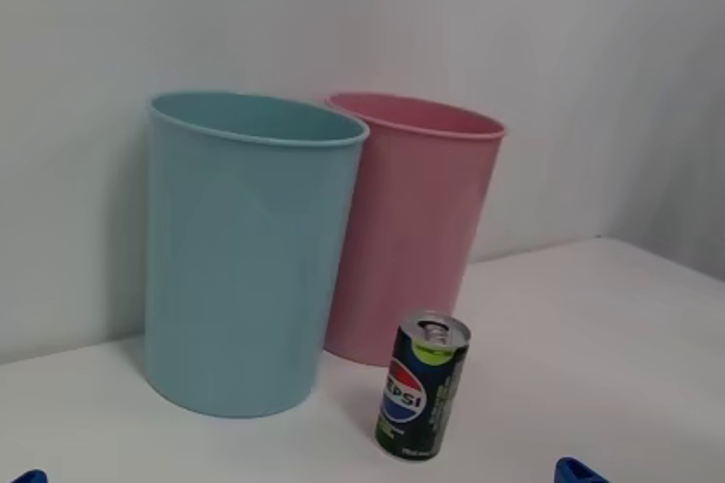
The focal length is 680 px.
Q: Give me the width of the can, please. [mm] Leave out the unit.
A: 48
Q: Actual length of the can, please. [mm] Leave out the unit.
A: 110
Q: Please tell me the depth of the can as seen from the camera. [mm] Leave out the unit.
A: 470
